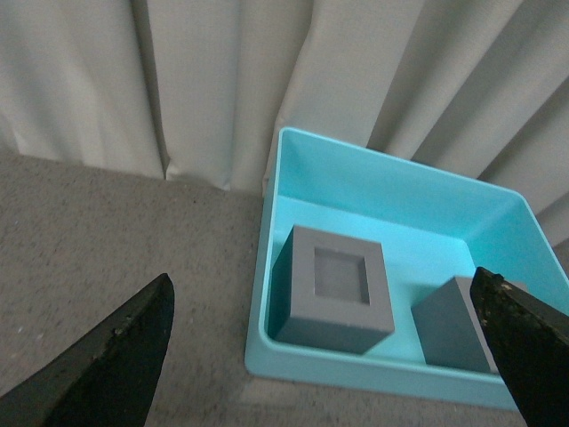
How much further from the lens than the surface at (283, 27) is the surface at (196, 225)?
3 inches
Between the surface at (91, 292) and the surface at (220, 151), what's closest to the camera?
The surface at (91, 292)
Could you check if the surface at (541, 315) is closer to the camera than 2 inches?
No
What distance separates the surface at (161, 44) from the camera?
11 inches
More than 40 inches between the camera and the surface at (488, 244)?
No
